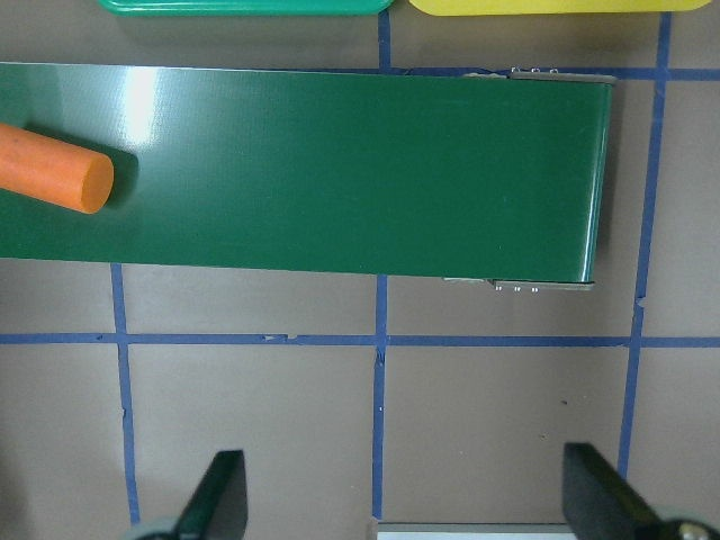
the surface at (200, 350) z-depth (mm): 496
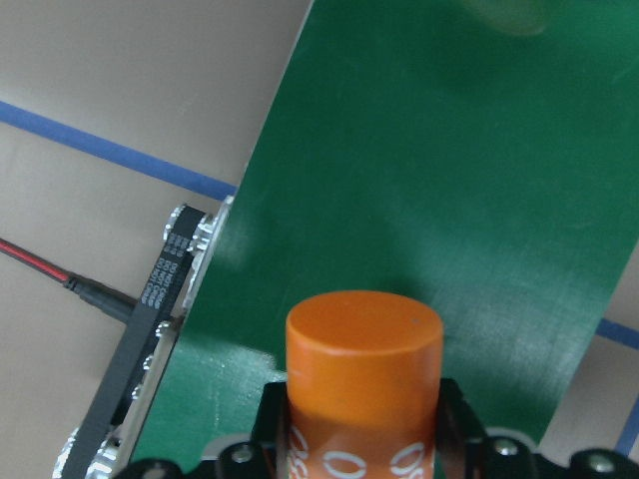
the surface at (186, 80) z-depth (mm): 242
